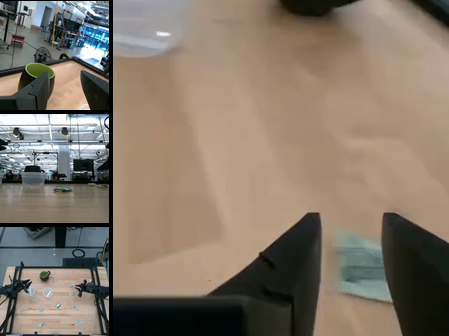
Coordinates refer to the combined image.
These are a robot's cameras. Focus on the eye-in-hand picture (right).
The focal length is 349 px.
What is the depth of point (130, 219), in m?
0.191
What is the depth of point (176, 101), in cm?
26.3
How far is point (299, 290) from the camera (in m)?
0.065
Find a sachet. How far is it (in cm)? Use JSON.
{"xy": [360, 267], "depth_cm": 18.6}
